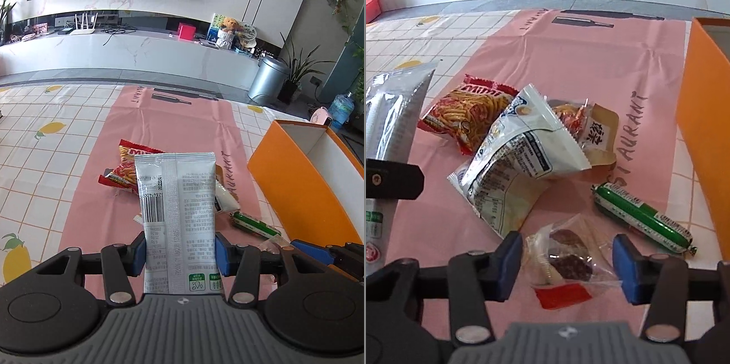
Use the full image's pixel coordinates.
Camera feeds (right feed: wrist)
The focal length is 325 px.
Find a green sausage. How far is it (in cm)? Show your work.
Position in the image: (642, 214)
Edge pixels: (593, 188), (695, 252)
Size in the image = √((695 - 593)² + (252 - 188)²) = 120 px
Physical size ≈ 9.3 cm
Depth = focal length · physical size / size in the image = 325 · 9.3 / 120 = 25.2 cm
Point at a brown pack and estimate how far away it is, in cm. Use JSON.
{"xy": [599, 133], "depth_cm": 30.7}
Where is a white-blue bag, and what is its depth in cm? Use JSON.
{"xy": [521, 149], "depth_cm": 23.2}
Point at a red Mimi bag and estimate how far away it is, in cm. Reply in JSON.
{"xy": [465, 115], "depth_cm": 28.4}
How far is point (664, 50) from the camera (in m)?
0.410
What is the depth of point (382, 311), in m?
0.057
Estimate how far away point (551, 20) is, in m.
0.487
